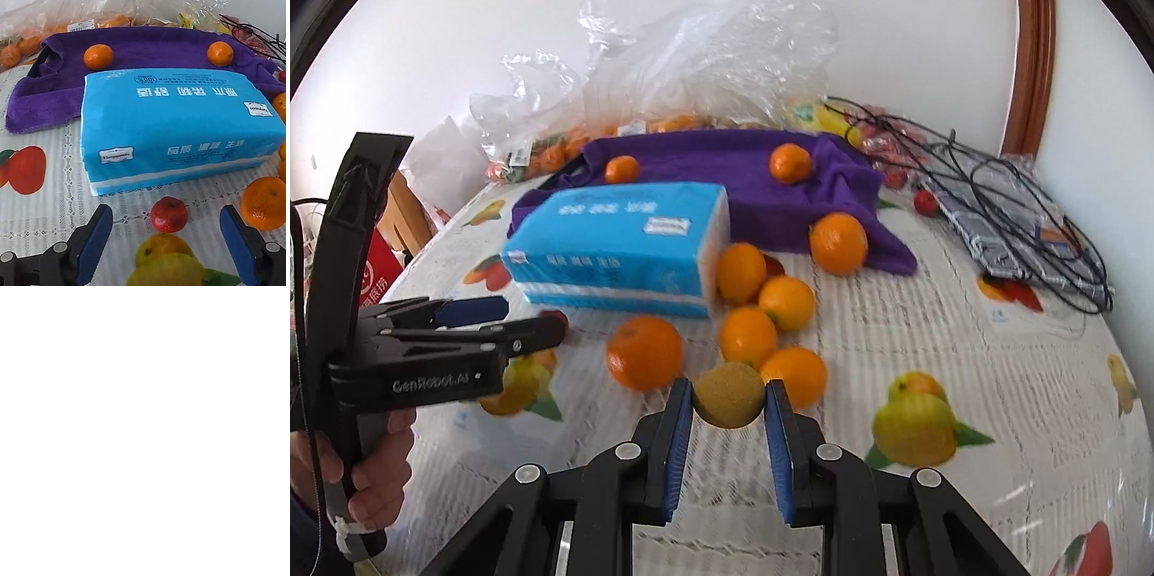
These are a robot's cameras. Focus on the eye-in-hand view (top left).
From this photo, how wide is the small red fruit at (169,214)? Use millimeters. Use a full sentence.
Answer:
Width-wise, the small red fruit at (169,214) comes in at 25 mm.
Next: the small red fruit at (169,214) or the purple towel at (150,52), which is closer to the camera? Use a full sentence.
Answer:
Depth-wise, of the small red fruit at (169,214) and the purple towel at (150,52), the nearer is the small red fruit.
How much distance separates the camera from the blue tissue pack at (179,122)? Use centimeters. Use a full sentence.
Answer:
The distance from the camera to the blue tissue pack at (179,122) is 12 cm.
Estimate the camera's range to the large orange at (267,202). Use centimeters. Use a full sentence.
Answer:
The large orange at (267,202) appears at a camera distance of 12 cm.
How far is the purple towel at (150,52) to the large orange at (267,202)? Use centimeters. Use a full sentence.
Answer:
The actual distance between the purple towel at (150,52) and the large orange at (267,202) is close to 28 cm.
